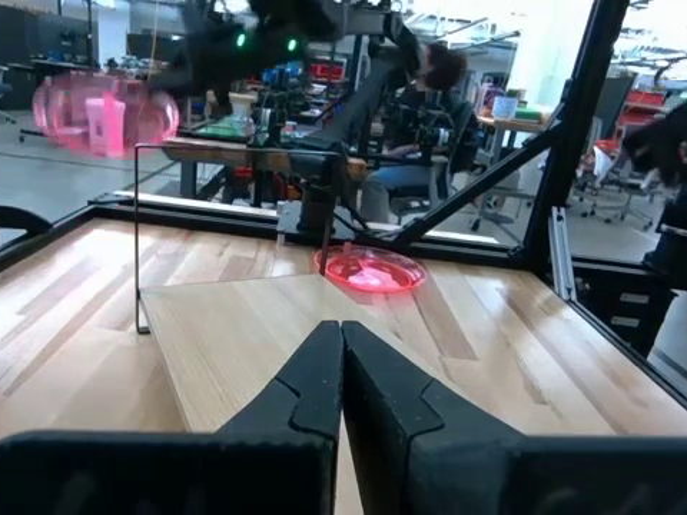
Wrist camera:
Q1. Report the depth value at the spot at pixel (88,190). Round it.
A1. I'd say 3.4 meters.

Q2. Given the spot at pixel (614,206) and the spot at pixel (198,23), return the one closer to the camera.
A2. The spot at pixel (198,23) is closest.

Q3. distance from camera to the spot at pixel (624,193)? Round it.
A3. Close to 4.8 meters.

